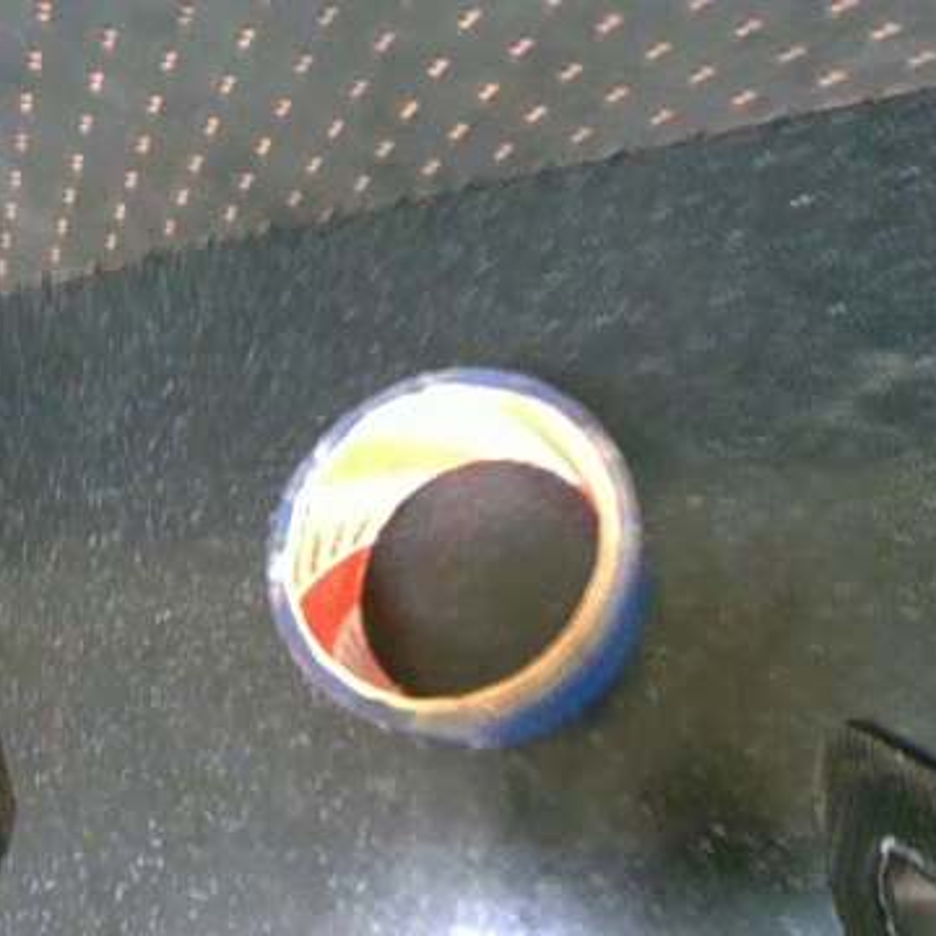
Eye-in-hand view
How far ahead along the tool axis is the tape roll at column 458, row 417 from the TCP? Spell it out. Fourteen centimetres.
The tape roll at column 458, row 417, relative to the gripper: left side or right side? Right.
